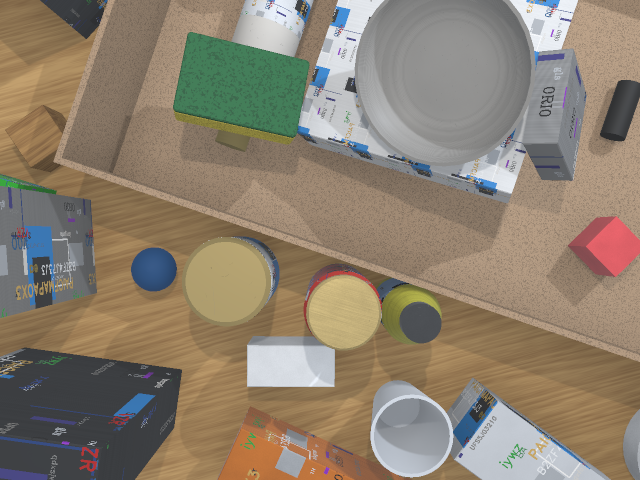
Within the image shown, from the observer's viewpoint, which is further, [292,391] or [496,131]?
[292,391]

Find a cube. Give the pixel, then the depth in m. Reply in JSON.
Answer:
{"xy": [39, 137], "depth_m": 0.552}

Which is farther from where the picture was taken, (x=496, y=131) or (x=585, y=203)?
(x=585, y=203)

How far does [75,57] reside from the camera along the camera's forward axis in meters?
0.594

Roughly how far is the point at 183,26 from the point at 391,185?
261mm

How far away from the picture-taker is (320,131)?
1.739 feet

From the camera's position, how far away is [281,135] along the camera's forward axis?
0.509 metres

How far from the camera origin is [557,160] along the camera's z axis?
0.481m

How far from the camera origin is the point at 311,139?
554mm

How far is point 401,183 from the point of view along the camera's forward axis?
592mm

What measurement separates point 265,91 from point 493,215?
25.8 cm

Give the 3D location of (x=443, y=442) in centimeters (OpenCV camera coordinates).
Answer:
(10.7, 17.6, 51.5)

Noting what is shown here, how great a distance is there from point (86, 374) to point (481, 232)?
39.7 cm

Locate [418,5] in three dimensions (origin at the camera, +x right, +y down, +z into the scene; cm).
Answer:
(7.8, -18.5, 46.8)

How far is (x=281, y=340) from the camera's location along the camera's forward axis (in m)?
0.572

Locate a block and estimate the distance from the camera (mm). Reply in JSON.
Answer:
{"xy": [606, 246], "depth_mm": 552}

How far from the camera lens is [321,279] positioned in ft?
1.535

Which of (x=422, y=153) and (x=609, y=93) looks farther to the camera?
(x=609, y=93)

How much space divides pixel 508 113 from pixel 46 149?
1.351ft
